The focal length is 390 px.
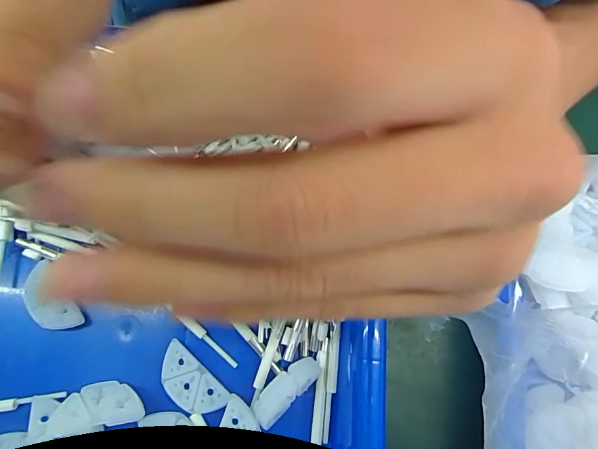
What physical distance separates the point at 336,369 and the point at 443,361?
0.072 metres

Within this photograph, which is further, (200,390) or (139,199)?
(200,390)

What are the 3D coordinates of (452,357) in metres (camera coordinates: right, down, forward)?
(0.084, 0.073, 0.222)

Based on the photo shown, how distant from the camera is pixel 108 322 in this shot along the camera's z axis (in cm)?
19.9

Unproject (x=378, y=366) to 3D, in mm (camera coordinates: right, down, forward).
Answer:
(34, 61, 173)

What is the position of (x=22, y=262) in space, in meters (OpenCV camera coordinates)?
(-0.154, 0.021, 0.211)

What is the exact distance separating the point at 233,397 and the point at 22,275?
137mm

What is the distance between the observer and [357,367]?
0.590 feet

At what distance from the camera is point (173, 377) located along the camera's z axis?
184 mm

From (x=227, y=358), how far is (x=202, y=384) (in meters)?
0.017

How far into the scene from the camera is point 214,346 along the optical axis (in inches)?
7.63

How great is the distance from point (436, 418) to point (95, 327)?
18.7 cm

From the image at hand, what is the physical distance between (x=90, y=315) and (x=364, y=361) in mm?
140

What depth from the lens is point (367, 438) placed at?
16.6 cm

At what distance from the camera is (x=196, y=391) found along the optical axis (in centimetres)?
18.2

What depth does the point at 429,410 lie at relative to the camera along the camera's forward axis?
22.0 centimetres

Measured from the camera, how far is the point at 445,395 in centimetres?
21.8

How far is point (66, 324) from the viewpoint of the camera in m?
0.190
